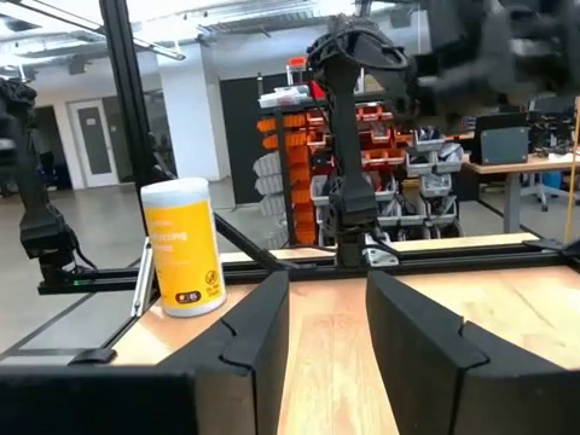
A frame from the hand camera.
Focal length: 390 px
Is the spot at pixel (433, 96) nearer to the point the photo was taken from than the spot at pixel (244, 290)? Format: JSON
Answer:
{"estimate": true}
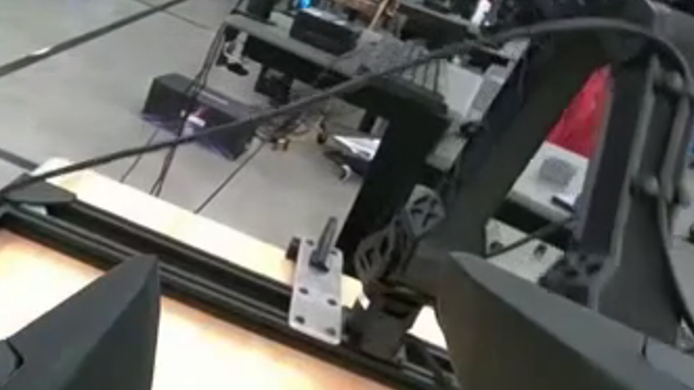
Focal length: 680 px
Is the spot at pixel (78, 120) nearer to the point the photo was taken from than the spot at pixel (128, 89)? Format: JSON
Answer:
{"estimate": true}
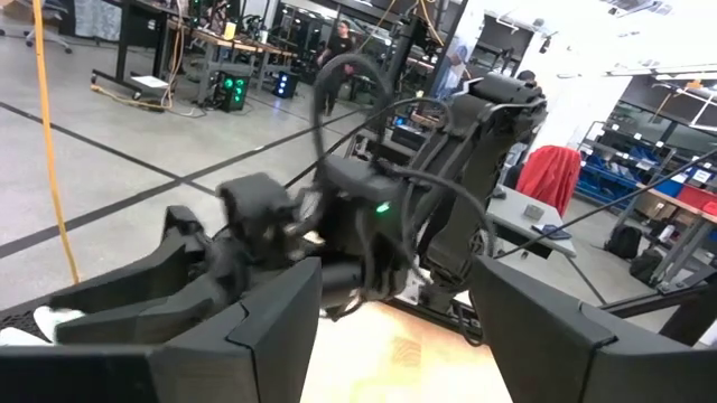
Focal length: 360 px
Is the spot at pixel (82, 297) nearer to the point the photo was taken from than the spot at pixel (316, 354)? Format: JSON
Answer:
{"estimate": true}
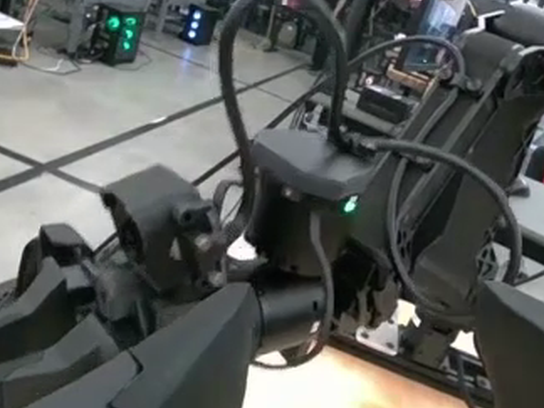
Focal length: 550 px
Is the spot at pixel (74, 81) nearer to the point the photo was taken from than the spot at pixel (57, 29)? Format: JSON
Answer:
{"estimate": true}
